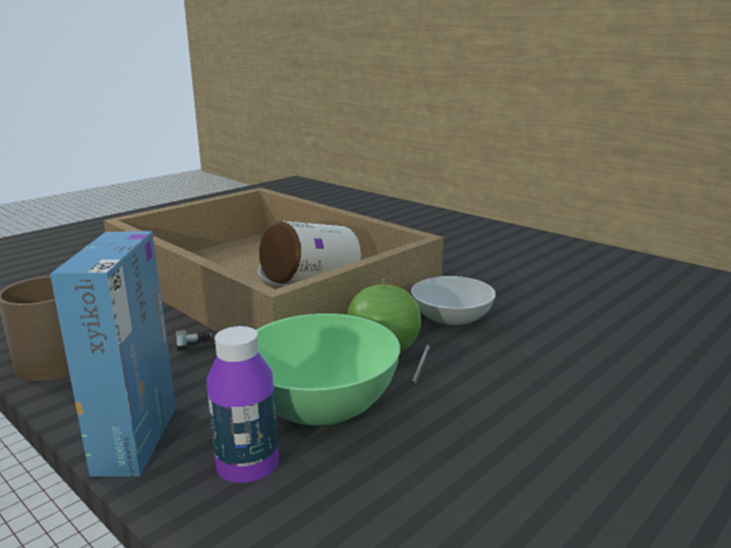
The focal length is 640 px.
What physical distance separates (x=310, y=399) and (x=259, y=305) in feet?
0.552

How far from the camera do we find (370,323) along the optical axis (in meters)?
0.602

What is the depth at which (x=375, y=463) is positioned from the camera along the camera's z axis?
49.9cm

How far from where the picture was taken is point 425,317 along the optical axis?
0.745 m

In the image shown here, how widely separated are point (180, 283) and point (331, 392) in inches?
13.05

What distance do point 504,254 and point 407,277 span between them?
25.2 centimetres

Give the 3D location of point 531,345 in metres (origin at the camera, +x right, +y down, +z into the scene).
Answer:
(0.177, 0.076, 0.678)

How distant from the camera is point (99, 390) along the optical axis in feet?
1.511

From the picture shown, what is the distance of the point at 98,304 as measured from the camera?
0.436 m

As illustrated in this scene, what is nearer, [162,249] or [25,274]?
[162,249]

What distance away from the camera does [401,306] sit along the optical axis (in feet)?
2.064

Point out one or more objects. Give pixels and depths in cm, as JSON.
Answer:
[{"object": "bottle", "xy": [242, 407], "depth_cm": 45.7}, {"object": "bowl", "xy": [453, 297], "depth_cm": 77.2}, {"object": "bolt", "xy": [190, 339], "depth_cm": 67.4}, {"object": "box", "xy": [116, 350], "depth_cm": 44.9}]

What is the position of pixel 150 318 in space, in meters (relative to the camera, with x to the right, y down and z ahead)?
(-0.171, 0.036, 0.510)

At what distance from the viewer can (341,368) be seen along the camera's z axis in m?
0.611

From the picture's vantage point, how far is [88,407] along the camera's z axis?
0.466 meters

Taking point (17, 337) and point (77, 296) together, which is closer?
point (77, 296)

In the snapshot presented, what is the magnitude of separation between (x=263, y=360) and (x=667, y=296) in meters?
0.559

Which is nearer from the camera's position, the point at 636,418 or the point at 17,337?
the point at 636,418
